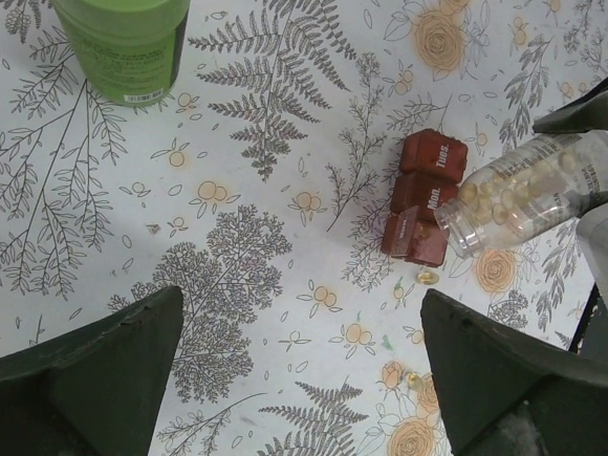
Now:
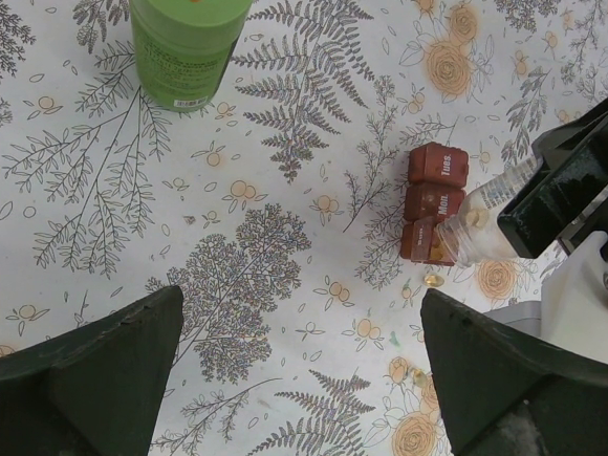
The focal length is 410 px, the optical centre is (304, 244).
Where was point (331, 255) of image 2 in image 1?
[315, 257]
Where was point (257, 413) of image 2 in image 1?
[240, 431]
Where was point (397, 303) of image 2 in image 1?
[389, 304]
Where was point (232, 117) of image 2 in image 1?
[195, 110]
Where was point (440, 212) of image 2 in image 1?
[429, 206]
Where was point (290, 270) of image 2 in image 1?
[270, 277]
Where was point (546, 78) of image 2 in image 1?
[548, 46]
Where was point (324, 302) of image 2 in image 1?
[309, 309]
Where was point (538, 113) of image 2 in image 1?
[539, 87]
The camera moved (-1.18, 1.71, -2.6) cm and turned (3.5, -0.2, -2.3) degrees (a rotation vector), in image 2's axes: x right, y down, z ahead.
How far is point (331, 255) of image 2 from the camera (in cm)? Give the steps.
In image 1: (315, 257)
Lens distortion: small
Corrected for the turn = (315, 257) rotated by (-3.5, 0.2, 2.3) degrees = (315, 283)
Shift in y = 283 - 255 = 28 px
Pixels from centre = 283 - 244 = 39 px
Depth = (focal length * move down - pixels from centre * move ahead) / shift = (410 * 1.71 - 39 * (-2.6)) / 28 = (701.1 - (-101.4)) / 28 = 802.5 / 28 = 28.7 cm
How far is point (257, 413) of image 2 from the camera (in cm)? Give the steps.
In image 1: (240, 431)
Lens distortion: small
Corrected for the turn = (240, 431) rotated by (-3.5, 0.2, 2.3) degrees = (231, 459)
Shift in y = 459 - 413 = 46 px
Pixels from centre = 459 - 244 = 215 px
Depth = (focal length * move down - pixels from centre * move ahead) / shift = (410 * 1.71 - 215 * (-2.6)) / 46 = (701.1 - (-559)) / 46 = 1260.1 / 46 = 27.4 cm
